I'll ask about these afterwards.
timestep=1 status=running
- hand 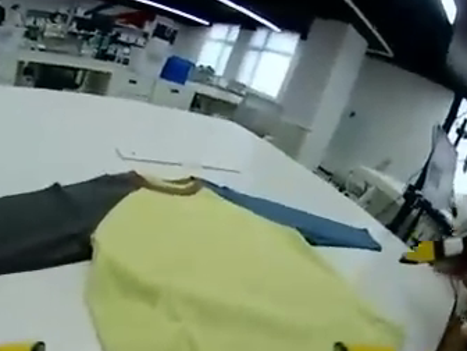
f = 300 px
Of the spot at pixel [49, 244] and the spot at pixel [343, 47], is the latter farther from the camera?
Yes
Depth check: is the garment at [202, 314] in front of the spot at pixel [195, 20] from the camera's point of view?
Yes
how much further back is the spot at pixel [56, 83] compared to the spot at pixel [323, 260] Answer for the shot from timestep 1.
235 centimeters
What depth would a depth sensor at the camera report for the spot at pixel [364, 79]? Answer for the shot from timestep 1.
494 centimeters
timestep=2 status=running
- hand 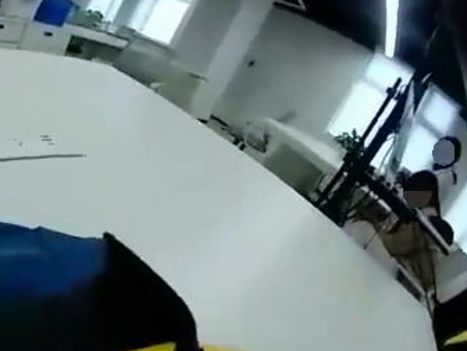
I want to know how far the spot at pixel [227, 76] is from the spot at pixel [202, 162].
428 centimeters
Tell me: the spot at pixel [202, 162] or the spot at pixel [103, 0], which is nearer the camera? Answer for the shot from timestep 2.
The spot at pixel [202, 162]
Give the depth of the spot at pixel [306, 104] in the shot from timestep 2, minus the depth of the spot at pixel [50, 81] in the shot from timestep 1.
187 centimeters
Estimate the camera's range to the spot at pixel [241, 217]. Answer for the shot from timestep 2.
37 centimeters
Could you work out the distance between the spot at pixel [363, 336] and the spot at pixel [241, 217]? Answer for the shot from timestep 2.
22 centimeters
